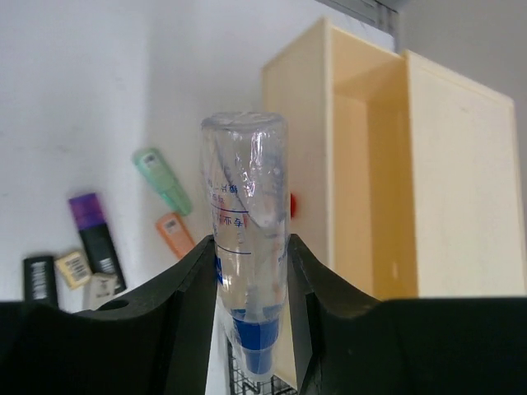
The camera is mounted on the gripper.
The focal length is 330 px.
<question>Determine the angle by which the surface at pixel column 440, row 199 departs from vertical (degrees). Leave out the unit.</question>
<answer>90</answer>
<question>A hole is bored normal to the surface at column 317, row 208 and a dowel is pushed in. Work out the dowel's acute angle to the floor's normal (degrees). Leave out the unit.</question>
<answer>87</answer>
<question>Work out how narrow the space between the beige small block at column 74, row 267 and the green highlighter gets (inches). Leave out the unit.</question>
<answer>3.8</answer>
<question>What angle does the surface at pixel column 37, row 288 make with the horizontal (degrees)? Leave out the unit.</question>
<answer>9</answer>
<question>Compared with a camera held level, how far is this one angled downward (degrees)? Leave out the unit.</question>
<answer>58</answer>
